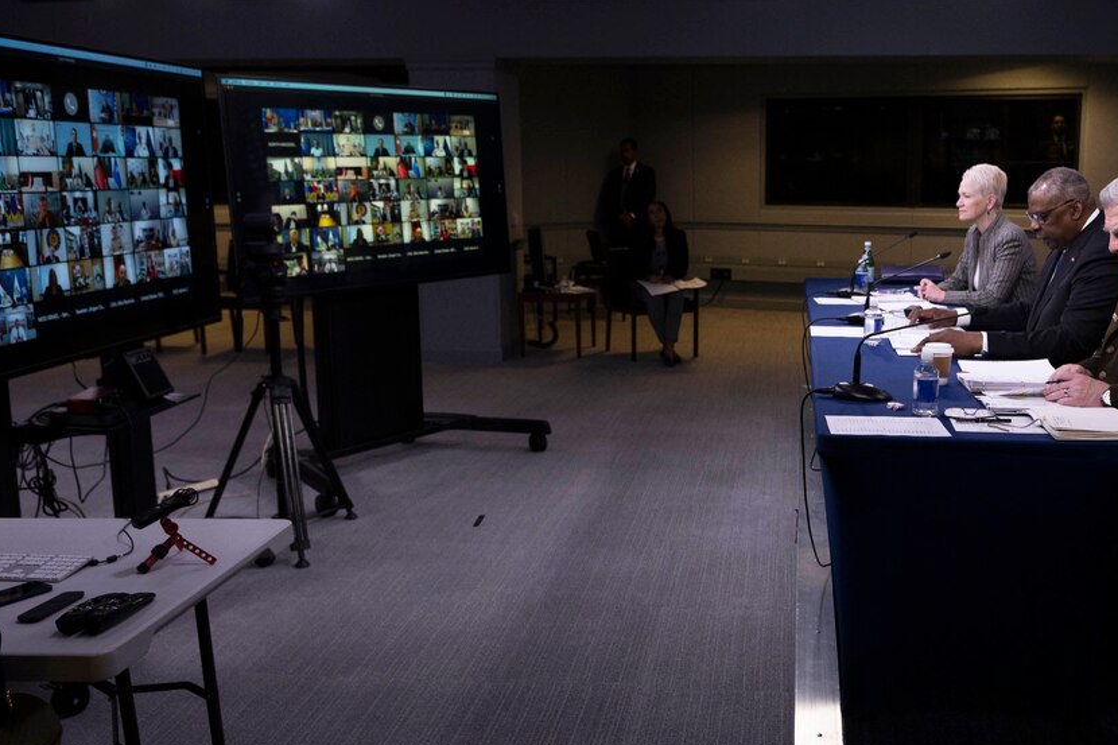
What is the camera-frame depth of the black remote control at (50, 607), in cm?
190.9
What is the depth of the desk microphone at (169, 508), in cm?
217.2
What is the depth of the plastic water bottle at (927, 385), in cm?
312.9
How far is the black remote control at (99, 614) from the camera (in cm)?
183.4
